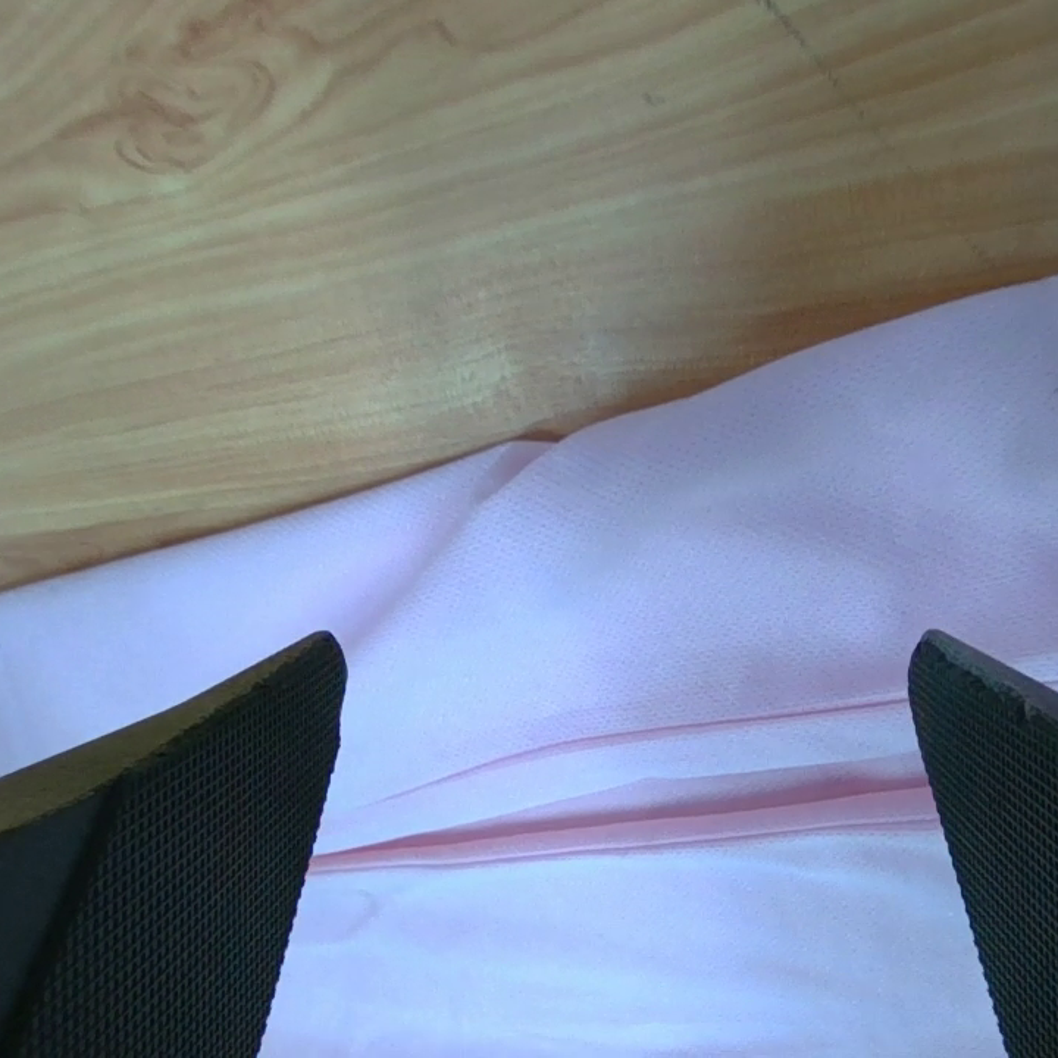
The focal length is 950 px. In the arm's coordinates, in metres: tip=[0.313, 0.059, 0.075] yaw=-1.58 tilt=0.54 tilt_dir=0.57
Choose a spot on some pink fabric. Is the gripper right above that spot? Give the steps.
Pink fabric: pixel (631, 872)
Spot straight below the gripper: (721, 495)
Offset right in the picture ≈ -0.023 m
Offset up in the picture ≈ -0.118 m
Picture right, in the arm's axes = (cos(yaw), sin(yaw)) = (cos(-1.58), sin(-1.58)) = (-0.009, -1.000)
Picture up, in the arm's axes = (-sin(yaw), cos(yaw)) = (1.000, -0.009)
Move = offset right · picture right + offset up · picture up = -0.023 · (-0.009, -1.000) + (-0.118) · (1.000, -0.009) = (-0.118, 0.024) m
Goal = tip + move = (0.313, 0.059) + (-0.118, 0.024) = (0.195, 0.083) m
Length of the move = √((-0.118)² + 0.024²) = 0.120 m
Lined up (within 0.02 m)? 0.120 ≥ 0.02, so no
